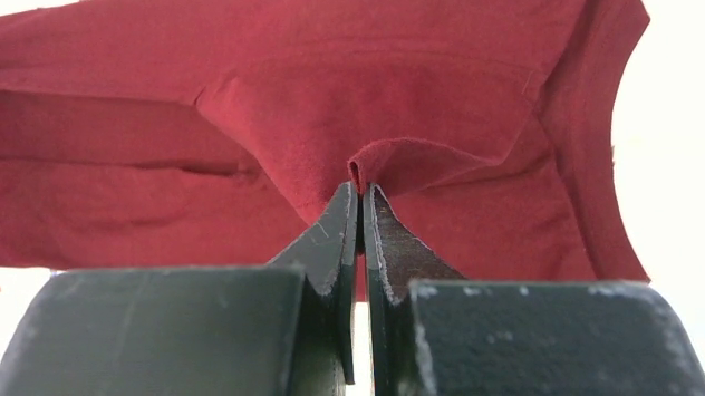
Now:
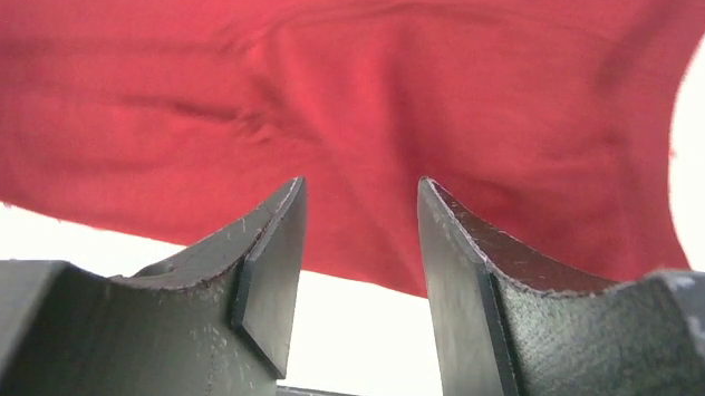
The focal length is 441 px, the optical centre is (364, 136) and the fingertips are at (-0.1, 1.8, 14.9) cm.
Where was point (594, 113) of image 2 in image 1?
[533, 134]
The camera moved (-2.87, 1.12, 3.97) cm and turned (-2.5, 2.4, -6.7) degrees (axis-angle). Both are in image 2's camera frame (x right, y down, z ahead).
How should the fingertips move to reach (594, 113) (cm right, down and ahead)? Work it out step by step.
Same point in image 1: (533, 134)
Lens distortion: small
Corrected for the turn = (533, 134) rotated by (2.5, -2.4, 6.7) degrees = (512, 133)
Shift in x = 512 − 594 = -82 px
Pixels from centre = 512 − 364 = 148 px
Depth = (focal length × move right − pixels from centre × move ahead) / shift = (441 × (-2.87) − 148 × 3.97) / (-82) = (-1265.67 − 587.56) / (-82) = -1853.23 / (-82) = 22.6 cm
Right of the camera = (x − centre x) × depth / focal length = (594 − 364) × 22.6 / 441 = 11.8 cm
Down from the camera = (y − centre y) × depth / focal length = (113 − 136) × 22.6 / 441 = -1.2 cm
From the fingertips = (right, down, depth) − fingertips = (11.8, -1.2, 22.6) − (-0.1, 1.8, 14.9) = (11.9, -3.0, 7.7) cm
If I closed now, would that point be between the fingertips? no
